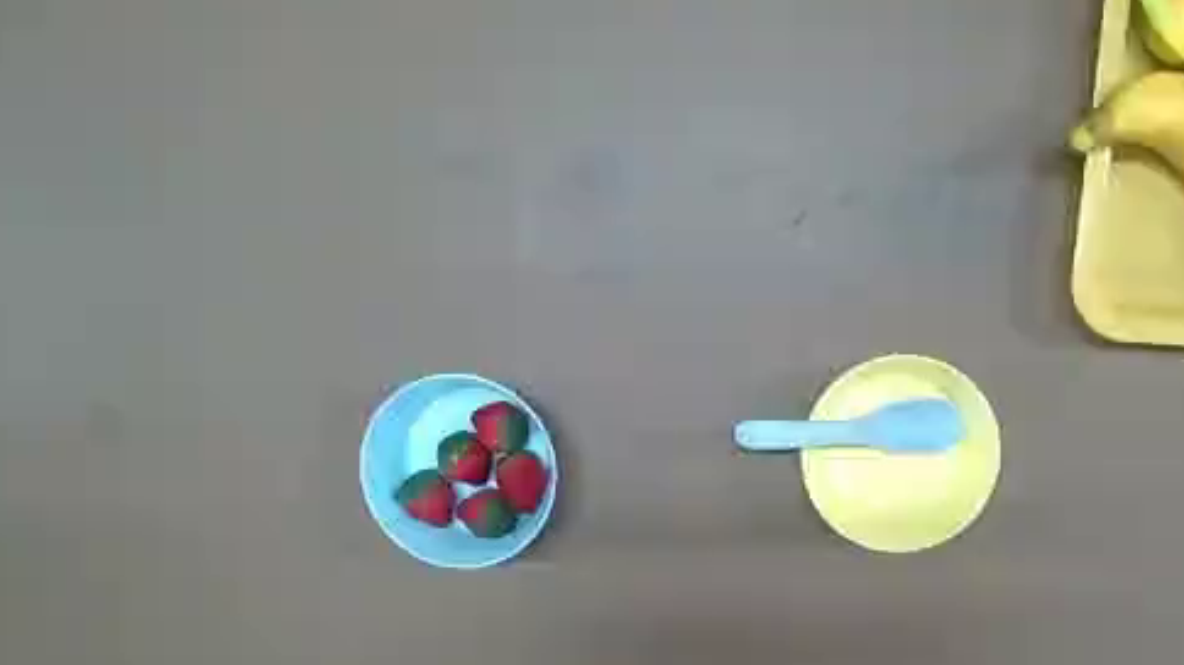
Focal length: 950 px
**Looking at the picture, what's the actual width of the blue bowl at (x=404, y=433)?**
Close to 12.0 centimetres.

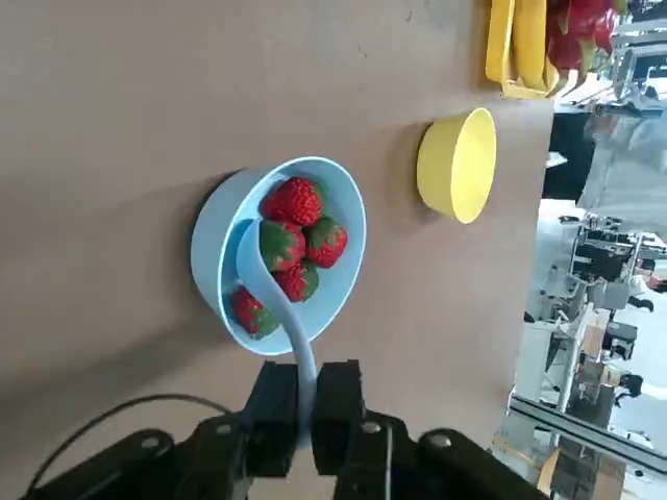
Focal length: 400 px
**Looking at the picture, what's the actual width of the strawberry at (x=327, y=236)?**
Close to 2.8 centimetres.

